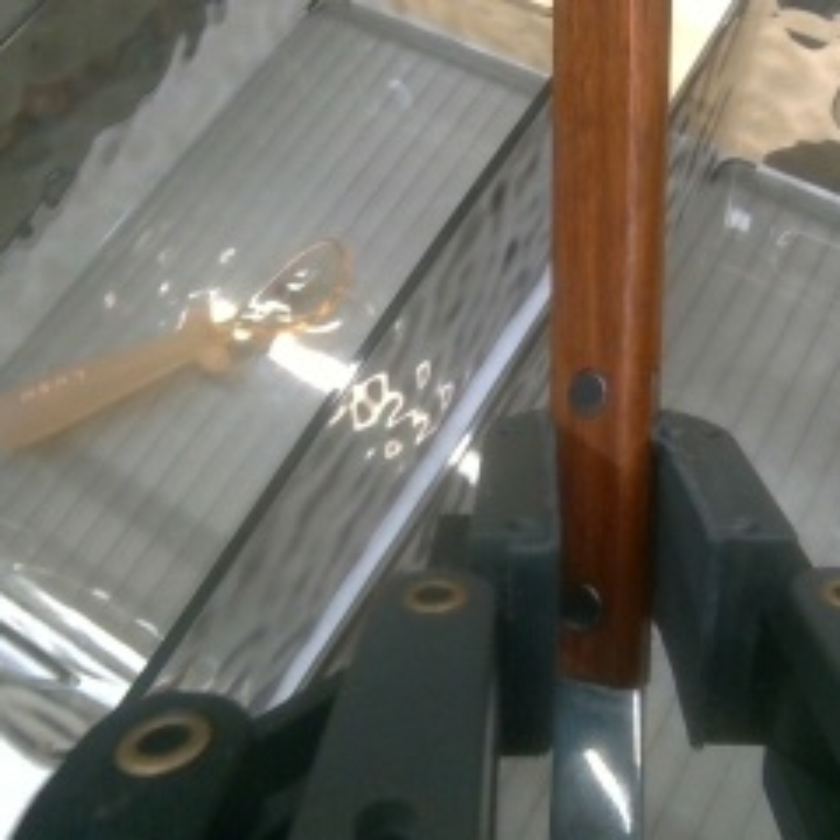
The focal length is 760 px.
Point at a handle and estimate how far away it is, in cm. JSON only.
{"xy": [607, 264], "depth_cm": 8.3}
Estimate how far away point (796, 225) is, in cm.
27.0
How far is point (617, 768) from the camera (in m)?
0.08
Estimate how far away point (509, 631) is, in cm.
7.1
